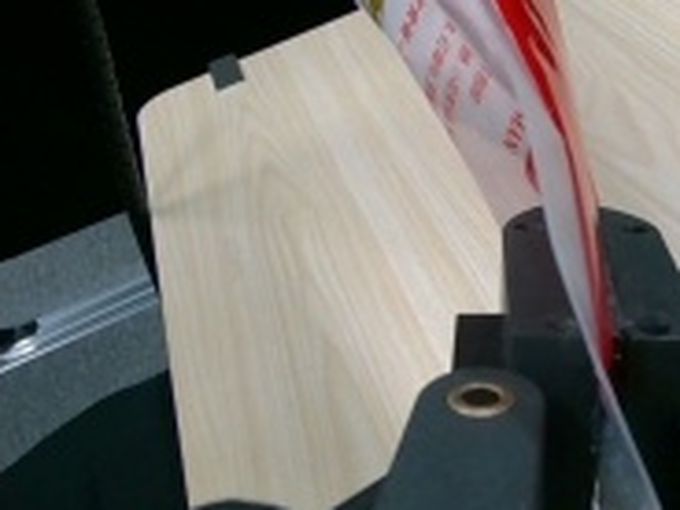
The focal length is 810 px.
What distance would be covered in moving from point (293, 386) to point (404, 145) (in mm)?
160

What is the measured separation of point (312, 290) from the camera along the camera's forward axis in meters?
0.38

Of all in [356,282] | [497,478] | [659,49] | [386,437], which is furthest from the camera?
[659,49]

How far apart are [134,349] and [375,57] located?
970 mm

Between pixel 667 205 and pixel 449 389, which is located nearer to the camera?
pixel 449 389

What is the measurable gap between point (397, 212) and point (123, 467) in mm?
196

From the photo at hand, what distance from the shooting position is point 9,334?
1.51 m

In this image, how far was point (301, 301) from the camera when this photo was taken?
380 mm

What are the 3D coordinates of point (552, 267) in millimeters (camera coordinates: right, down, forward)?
(25, 2, 92)

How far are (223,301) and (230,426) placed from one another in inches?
3.09

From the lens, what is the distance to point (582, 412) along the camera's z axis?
0.256ft

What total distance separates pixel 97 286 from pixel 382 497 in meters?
1.53

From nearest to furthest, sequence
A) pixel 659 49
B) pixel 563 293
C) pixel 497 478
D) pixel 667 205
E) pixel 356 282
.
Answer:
pixel 497 478
pixel 563 293
pixel 667 205
pixel 356 282
pixel 659 49

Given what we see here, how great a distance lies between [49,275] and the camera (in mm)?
1616

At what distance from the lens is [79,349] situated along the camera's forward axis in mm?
1448

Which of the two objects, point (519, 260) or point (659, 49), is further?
point (659, 49)

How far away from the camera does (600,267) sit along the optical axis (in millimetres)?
86

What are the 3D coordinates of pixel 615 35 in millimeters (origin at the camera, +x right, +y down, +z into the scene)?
(162, -131, 451)

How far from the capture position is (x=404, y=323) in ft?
1.13

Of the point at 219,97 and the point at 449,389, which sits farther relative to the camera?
the point at 219,97

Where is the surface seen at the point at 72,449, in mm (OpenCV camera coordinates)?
(-143, 106, 485)

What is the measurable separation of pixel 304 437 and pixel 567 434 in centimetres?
24.9

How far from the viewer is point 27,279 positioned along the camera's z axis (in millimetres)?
1634
